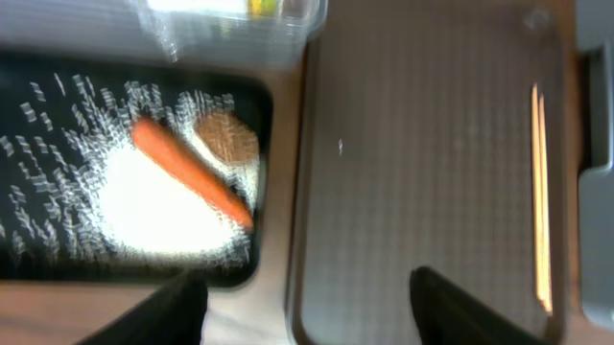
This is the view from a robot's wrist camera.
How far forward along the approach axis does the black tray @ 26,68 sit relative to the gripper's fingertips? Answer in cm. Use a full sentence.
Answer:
The remaining forward travel before the fingers are even with the black tray @ 26,68 is 22.7 centimetres.
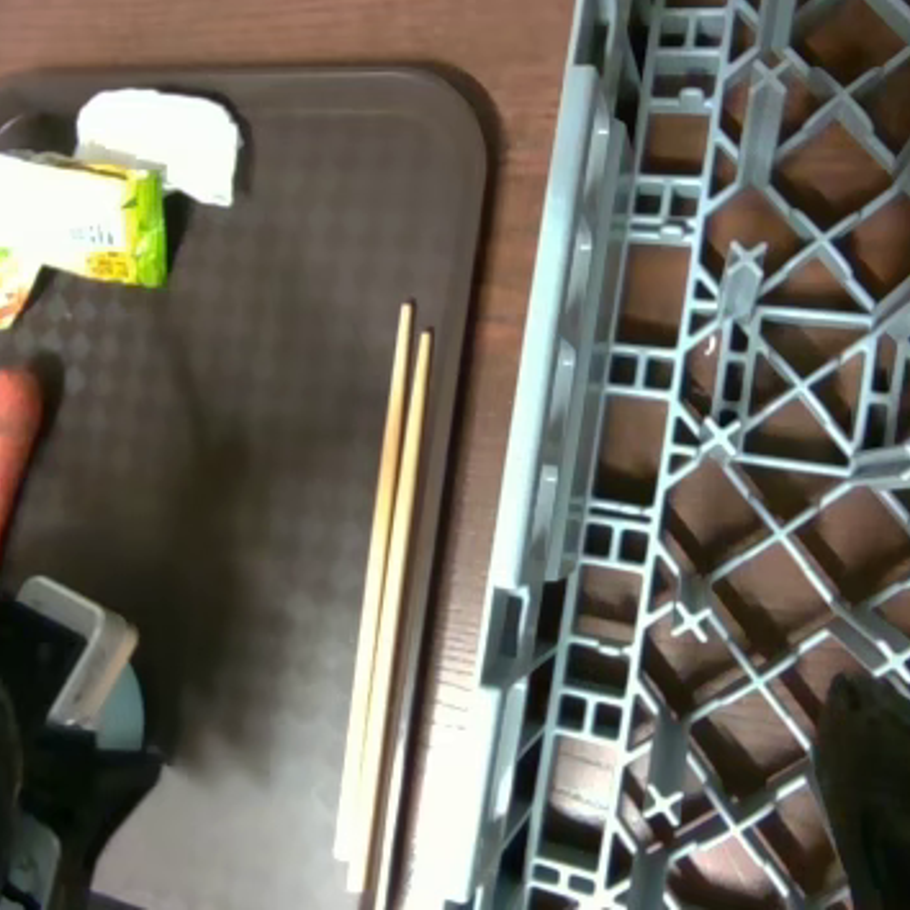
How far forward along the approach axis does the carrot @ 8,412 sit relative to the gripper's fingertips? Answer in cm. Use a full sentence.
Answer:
The remaining forward travel before the fingers are even with the carrot @ 8,412 is 29.8 centimetres.
